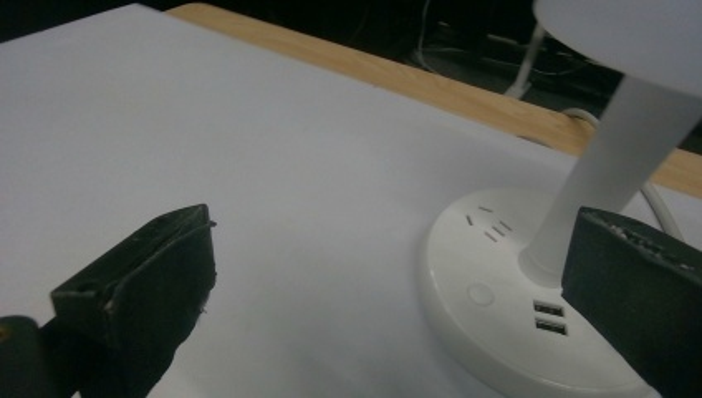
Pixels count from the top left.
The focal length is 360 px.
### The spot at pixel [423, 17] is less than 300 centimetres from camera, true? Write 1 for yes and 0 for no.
1

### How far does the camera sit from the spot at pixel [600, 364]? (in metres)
0.147

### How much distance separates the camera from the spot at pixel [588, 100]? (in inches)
62.8

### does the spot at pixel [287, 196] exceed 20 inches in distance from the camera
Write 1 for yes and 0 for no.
0

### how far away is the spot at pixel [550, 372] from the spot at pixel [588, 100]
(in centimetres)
182.2

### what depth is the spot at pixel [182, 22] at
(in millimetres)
458

